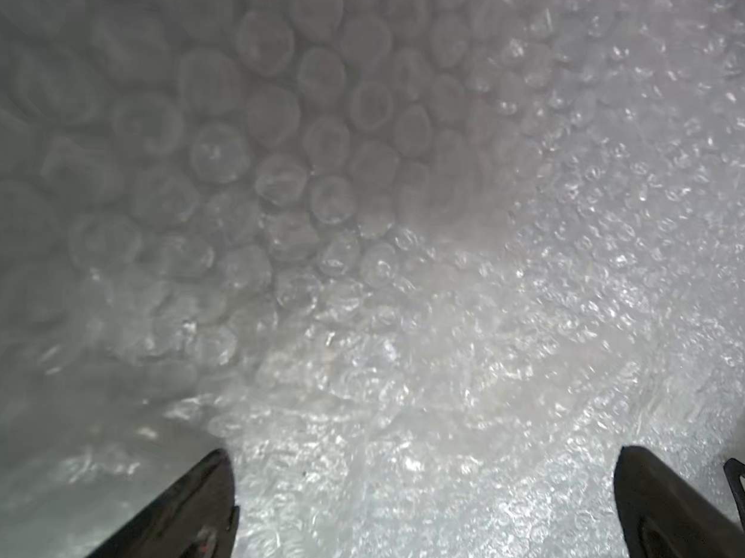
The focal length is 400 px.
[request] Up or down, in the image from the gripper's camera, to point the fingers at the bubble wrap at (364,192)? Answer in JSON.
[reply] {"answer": "up"}
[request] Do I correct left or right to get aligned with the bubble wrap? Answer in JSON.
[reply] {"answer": "left"}
